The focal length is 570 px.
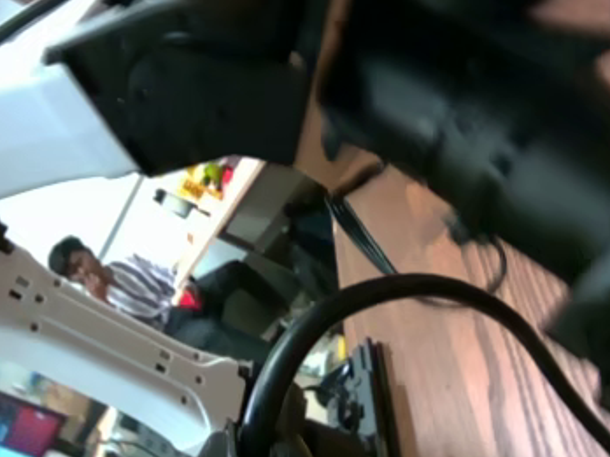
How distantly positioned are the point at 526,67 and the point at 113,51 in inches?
4.81

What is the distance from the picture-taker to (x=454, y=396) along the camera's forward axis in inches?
17.96

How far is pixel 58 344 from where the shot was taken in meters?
0.332

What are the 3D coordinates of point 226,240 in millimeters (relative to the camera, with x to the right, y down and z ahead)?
(-335, 53, 2395)

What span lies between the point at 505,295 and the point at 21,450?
1.475 meters

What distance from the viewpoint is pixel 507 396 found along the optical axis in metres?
0.410

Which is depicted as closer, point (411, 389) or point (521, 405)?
point (521, 405)

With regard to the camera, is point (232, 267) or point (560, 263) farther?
point (232, 267)

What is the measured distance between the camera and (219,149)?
193mm

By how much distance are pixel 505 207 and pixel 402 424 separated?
37.6cm

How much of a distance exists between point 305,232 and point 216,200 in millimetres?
380

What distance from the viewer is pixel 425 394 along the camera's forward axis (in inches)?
19.28

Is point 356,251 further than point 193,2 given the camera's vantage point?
Yes

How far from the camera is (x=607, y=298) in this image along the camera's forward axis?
0.429 feet

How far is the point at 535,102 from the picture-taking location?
0.160 metres

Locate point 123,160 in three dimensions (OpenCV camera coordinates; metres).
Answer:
(-0.067, -0.025, 0.205)

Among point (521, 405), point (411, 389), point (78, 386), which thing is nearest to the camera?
point (78, 386)

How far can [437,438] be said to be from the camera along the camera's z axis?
45.3cm

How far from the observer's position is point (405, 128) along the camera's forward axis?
178mm

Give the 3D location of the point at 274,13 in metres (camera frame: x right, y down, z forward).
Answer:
(-0.010, -0.065, 0.173)

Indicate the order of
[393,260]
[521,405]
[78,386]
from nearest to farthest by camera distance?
[78,386]
[521,405]
[393,260]

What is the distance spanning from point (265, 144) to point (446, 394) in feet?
1.131

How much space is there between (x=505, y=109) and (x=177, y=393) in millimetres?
286
